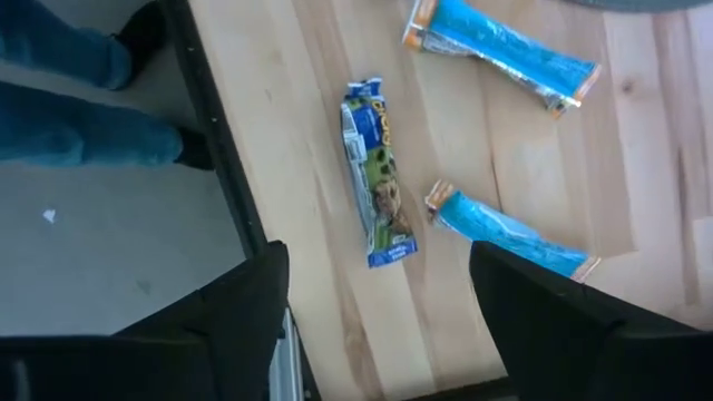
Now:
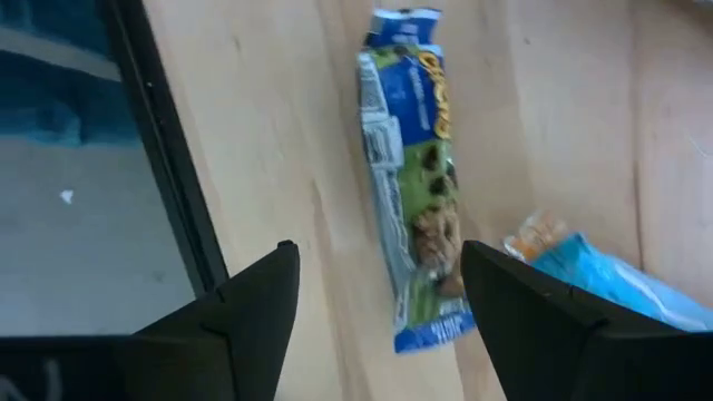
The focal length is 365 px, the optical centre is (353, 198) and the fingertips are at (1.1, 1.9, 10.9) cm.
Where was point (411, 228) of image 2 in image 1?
[373, 193]
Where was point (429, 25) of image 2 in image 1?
[377, 85]
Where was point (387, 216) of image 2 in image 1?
[359, 187]
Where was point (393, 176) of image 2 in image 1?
[362, 166]
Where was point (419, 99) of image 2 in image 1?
[373, 125]
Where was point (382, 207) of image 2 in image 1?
[357, 181]
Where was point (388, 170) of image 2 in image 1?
[359, 163]
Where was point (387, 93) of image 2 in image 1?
[356, 122]
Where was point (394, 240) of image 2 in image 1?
[364, 200]
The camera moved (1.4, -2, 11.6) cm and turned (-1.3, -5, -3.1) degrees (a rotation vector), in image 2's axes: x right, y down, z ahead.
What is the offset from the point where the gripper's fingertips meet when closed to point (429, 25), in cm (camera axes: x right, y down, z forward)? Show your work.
In image 1: (377, 85)
Lens distortion: small
Without the rotation = (377, 85) rotated by (1.3, 5, 3.1) degrees = (416, 77)
Shift in y = 77 - 25 = 52 px
Pixels from centre = 77 - 198 = -121 px
Depth = (focal length · move down - pixels from centre · move ahead) / shift = (365 · (-2) - (-121) · 11.6) / 52 = (-730 - (-1403.6)) / 52 = 673.6 / 52 = 13.0 cm
Right of the camera = (x - centre x) · depth / focal length = (429 - 353) · 13.0 / 365 = 2.7 cm
Down from the camera = (y - centre y) · depth / focal length = (25 - 198) · 13.0 / 365 = -6.2 cm
Offset = (right, down, depth) - fingertips = (2.7, -6.2, 13.0) - (1.1, 1.9, 10.9) = (1.6, -8.1, 2.1) cm
Would the fingertips close on that exact spot? no
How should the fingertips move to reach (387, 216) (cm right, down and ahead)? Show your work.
In image 1: (359, 187)
Lens distortion: small
Without the rotation = (359, 187) rotated by (1.3, 5, 3.1) degrees = (392, 180)
Shift in y = 180 - 216 = -36 px
Pixels from centre = 180 - 198 = -18 px
Depth = (focal length · move down - pixels from centre · move ahead) / shift = (365 · (-2) - (-18) · 11.6) / (-36) = (-730 - (-208.8)) / (-36) = -521.2 / (-36) = 14.5 cm
Right of the camera = (x - centre x) · depth / focal length = (387 - 353) · 14.5 / 365 = 1.4 cm
Down from the camera = (y - centre y) · depth / focal length = (216 - 198) · 14.5 / 365 = 0.7 cm
Offset = (right, down, depth) - fingertips = (1.4, 0.7, 14.5) - (1.1, 1.9, 10.9) = (0.3, -1.2, 3.6) cm
Would the fingertips close on that exact spot? no
